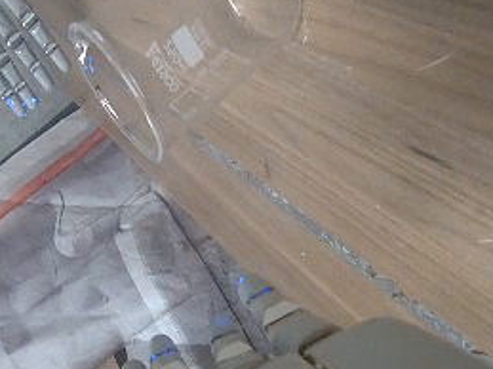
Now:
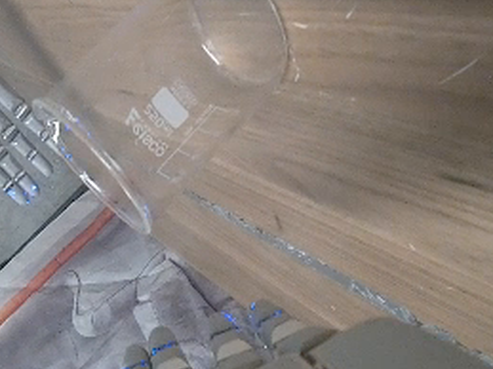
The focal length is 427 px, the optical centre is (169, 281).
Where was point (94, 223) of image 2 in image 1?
[82, 144]
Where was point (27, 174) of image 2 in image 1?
[27, 85]
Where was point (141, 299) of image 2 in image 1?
[124, 227]
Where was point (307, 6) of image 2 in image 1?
out of view
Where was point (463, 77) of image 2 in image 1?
[437, 67]
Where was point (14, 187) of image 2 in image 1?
[13, 97]
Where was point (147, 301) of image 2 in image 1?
[129, 230]
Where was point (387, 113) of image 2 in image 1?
[375, 85]
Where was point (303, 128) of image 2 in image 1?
[303, 86]
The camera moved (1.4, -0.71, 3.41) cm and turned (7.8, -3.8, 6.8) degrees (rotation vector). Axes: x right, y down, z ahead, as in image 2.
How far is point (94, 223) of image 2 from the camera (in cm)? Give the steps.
Match in image 1: (82, 144)
Lens distortion: small, but non-square pixels can throw off triangulation
Estimated depth ≈ 90.2 cm
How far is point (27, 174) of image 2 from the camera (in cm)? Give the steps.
Match in image 1: (27, 85)
Lens distortion: small, but non-square pixels can throw off triangulation
Estimated depth ≈ 47.0 cm
